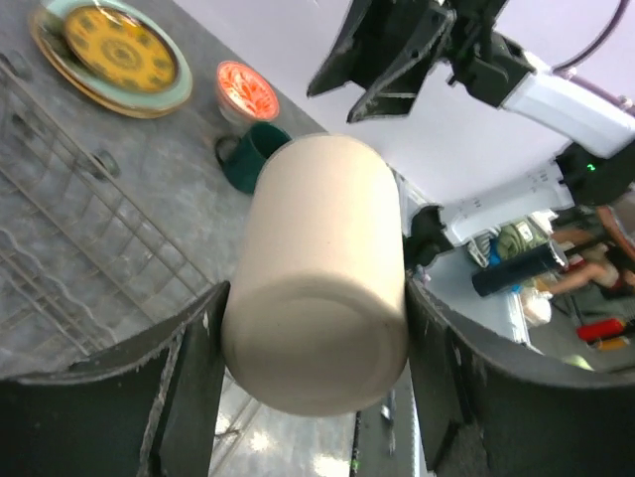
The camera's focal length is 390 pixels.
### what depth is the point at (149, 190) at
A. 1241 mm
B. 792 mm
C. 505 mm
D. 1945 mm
C. 505 mm

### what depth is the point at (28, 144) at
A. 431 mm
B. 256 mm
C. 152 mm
A. 431 mm

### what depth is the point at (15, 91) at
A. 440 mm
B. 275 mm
A. 440 mm

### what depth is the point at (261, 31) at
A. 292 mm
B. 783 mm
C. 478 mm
B. 783 mm

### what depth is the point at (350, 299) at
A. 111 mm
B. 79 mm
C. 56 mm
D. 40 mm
A. 111 mm

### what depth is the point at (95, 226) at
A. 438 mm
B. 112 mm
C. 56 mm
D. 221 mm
A. 438 mm

